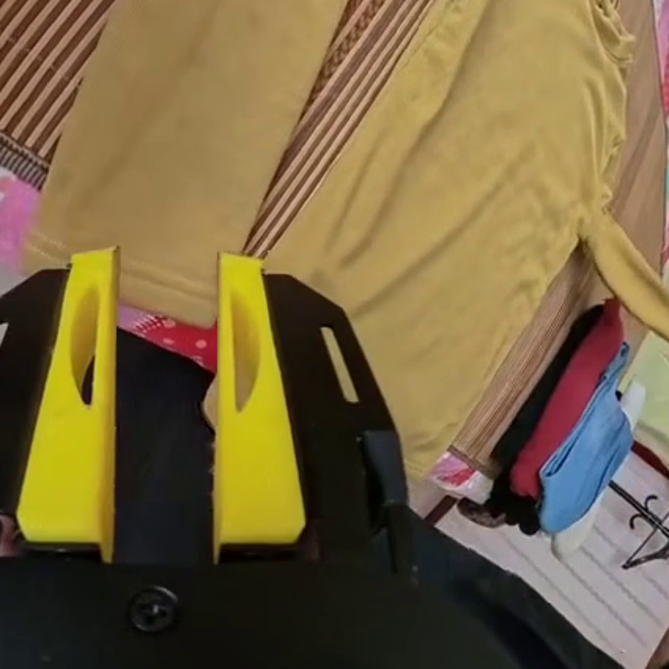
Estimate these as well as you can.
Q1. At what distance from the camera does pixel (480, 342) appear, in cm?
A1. 59.6 cm

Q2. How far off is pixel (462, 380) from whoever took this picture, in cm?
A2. 61.2 cm

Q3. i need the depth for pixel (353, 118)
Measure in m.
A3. 0.315 m

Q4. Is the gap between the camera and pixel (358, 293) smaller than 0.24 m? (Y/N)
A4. N

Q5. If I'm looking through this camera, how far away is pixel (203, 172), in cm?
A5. 26.1 cm

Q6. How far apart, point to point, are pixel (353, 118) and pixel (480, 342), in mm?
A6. 373 mm

